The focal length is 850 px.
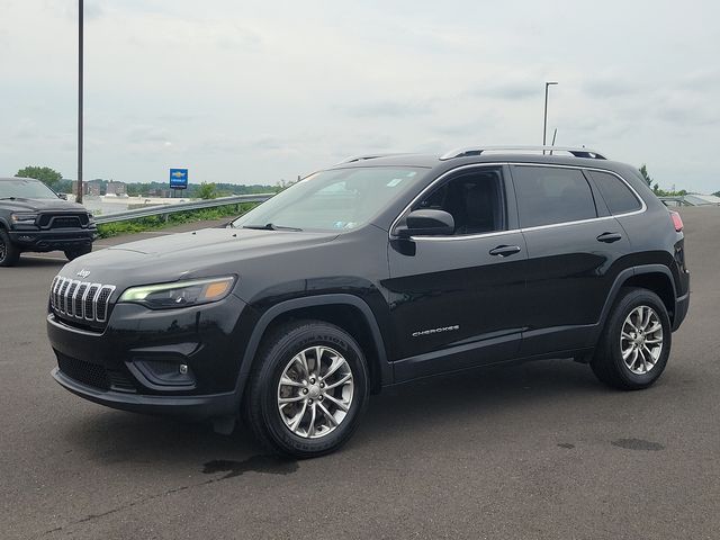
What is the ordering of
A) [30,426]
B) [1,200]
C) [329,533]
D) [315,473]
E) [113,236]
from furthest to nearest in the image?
[113,236]
[1,200]
[30,426]
[315,473]
[329,533]

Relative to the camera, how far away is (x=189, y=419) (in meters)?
4.35

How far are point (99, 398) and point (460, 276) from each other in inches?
87.3

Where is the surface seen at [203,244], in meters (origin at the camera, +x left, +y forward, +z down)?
(0.91, 4.92, -0.15)

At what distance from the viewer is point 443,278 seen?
5.11m

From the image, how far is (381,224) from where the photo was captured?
5020 mm

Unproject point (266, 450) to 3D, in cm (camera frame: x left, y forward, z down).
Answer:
(51, 461, 98)

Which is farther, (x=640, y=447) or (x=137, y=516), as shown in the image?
(x=640, y=447)

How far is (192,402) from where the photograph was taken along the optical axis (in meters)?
4.32

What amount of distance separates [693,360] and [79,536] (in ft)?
18.2

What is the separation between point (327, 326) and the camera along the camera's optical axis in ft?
15.4

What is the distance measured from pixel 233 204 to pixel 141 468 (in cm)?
2244

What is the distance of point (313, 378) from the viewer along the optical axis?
466 cm

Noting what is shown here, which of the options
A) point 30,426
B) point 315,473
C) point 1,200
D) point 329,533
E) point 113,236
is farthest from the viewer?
point 113,236

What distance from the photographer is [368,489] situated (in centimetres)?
417

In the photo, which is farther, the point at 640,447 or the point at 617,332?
the point at 617,332

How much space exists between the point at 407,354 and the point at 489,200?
1.29 meters

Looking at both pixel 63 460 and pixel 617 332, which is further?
pixel 617 332

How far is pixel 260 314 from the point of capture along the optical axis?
14.6 feet

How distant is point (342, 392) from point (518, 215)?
1.79 meters

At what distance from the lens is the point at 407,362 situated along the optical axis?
501 centimetres

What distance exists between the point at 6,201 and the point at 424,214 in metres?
12.8

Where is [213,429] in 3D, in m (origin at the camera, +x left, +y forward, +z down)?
(0.87, 5.03, 0.95)
